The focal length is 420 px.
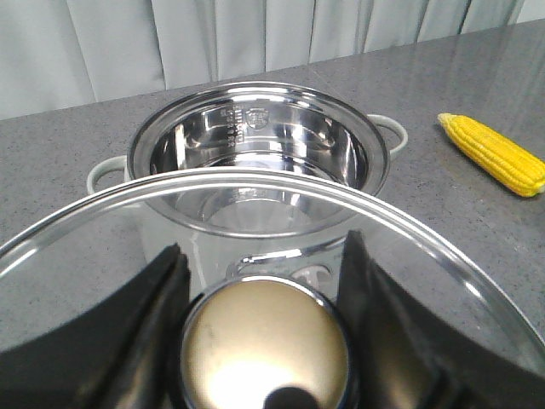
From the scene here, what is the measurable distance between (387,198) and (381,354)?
17.90 inches

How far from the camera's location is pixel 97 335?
0.074m

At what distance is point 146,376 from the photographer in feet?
0.274

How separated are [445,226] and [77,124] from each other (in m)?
0.543

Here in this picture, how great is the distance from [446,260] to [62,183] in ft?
1.634

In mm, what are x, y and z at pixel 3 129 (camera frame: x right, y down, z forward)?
(-403, -83, 631)

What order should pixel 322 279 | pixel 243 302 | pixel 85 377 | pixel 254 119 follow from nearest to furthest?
pixel 85 377 < pixel 243 302 < pixel 322 279 < pixel 254 119

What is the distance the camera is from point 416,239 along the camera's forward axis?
0.192m

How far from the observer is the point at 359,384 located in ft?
0.311

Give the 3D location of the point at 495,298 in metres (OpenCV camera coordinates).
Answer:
(0.092, 0.047, 0.175)

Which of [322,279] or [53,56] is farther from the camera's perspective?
[53,56]

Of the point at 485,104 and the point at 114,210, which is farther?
the point at 485,104

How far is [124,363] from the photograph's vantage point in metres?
0.074

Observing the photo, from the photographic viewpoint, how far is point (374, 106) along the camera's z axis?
70.2 centimetres

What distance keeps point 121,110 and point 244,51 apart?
241 mm

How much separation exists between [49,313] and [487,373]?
42.1cm

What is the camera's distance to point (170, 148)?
1.384 feet

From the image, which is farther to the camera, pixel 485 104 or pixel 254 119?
pixel 485 104

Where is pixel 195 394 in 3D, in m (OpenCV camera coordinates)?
(-0.016, 0.042, 0.086)

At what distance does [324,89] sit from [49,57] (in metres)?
0.440

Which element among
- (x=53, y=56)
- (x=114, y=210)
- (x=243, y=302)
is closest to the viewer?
(x=243, y=302)

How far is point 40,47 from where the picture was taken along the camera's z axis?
24.01 inches

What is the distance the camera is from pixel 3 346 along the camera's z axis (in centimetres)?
36.7
